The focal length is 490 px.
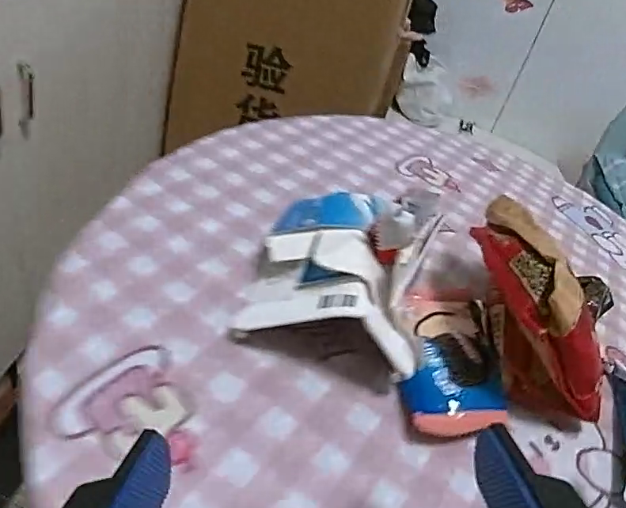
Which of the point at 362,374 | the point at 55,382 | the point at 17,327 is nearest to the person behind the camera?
the point at 55,382

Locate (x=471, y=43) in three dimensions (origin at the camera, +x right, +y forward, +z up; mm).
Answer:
(525, 1483, 724)

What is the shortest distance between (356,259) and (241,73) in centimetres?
92.6

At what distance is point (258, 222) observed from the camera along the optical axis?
272 mm

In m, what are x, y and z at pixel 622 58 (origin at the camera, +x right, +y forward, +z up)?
(1.046, 1.333, 0.705)

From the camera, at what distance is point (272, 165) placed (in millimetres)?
328

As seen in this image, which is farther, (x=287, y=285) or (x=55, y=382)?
(x=287, y=285)

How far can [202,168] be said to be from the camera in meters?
0.304

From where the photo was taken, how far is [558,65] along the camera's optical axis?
143.1 centimetres

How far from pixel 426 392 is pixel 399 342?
26 mm

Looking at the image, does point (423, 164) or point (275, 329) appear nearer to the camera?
point (275, 329)

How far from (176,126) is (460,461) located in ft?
3.621

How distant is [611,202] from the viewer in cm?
136.9

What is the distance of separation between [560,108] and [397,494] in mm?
1700

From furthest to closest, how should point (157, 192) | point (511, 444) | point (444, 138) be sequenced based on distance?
point (444, 138) → point (157, 192) → point (511, 444)

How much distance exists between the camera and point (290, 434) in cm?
17.0

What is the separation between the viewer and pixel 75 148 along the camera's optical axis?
2.735ft

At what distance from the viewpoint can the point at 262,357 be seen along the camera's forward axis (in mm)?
197

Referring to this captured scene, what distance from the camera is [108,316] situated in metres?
0.192

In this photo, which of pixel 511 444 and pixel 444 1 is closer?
pixel 511 444

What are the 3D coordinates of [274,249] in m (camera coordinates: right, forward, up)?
(-0.018, 0.223, 0.002)

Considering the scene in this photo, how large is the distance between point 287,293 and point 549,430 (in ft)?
0.456

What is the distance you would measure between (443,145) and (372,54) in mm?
579
